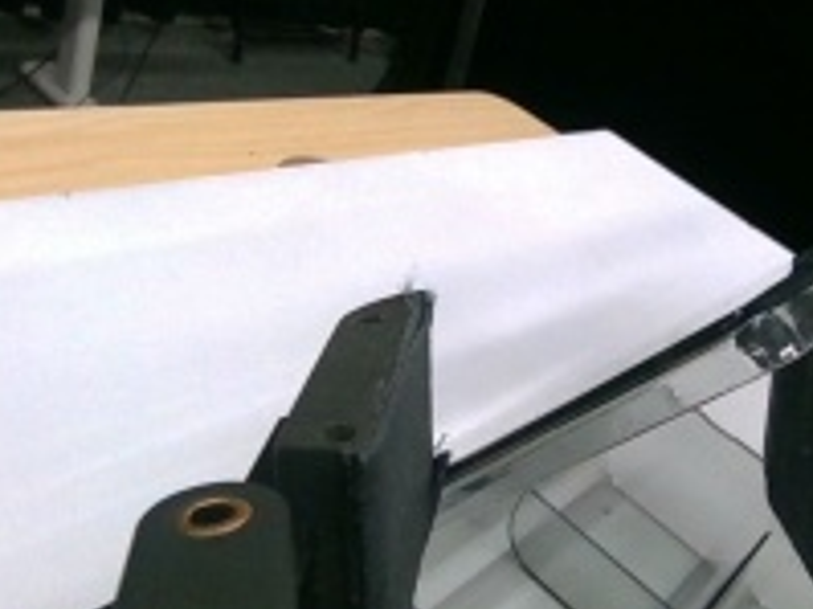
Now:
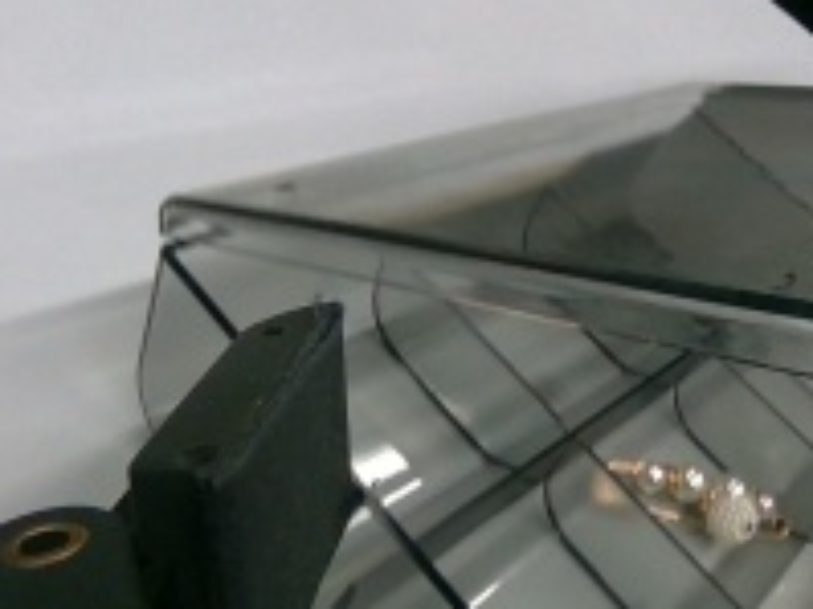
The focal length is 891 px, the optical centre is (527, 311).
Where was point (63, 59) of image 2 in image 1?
[46, 403]
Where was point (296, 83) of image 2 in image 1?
[272, 385]
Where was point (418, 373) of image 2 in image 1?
out of view
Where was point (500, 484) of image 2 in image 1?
out of view
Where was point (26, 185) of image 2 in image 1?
[15, 559]
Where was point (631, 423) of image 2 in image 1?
out of view
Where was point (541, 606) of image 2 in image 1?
out of view
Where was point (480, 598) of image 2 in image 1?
out of view
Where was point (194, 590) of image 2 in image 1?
on the gripper
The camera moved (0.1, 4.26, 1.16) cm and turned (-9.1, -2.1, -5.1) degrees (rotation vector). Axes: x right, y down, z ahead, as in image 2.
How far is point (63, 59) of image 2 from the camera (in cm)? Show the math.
In image 1: (46, 403)
Lens distortion: small
Corrected for the turn = (46, 403) rotated by (9.1, 2.1, 5.1) degrees = (87, 220)
Shift in y = 220 - 59 = 161 px
Pixels from centre = 220 - 311 = -91 px
Depth = (focal length × move down - pixels from centre × move ahead) / shift = (891 × 4.26 - (-91) × 1.16) / 161 = (3795.66 - (-105.56)) / 161 = 3901.22 / 161 = 24.2 cm
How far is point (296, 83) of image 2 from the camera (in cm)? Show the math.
In image 1: (272, 385)
Lens distortion: small
Corrected for the turn = (272, 385) rotated by (9.1, 2.1, 5.1) degrees = (307, 222)
Shift in y = 222 - 83 = 139 px
Pixels from centre = 222 - 311 = -89 px
Depth = (focal length × move down - pixels from centre × move ahead) / shift = (891 × 4.26 - (-89) × 1.16) / 139 = (3795.66 - (-103.24)) / 139 = 3898.9 / 139 = 28.0 cm
